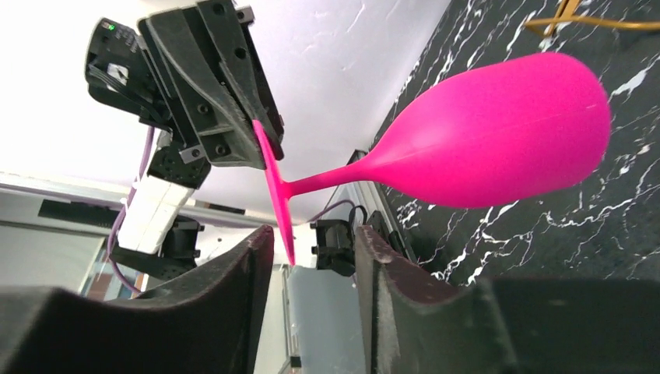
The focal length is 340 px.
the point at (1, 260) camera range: 242.3 centimetres
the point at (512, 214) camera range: 40.6 centimetres
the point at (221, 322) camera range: 7.1 centimetres
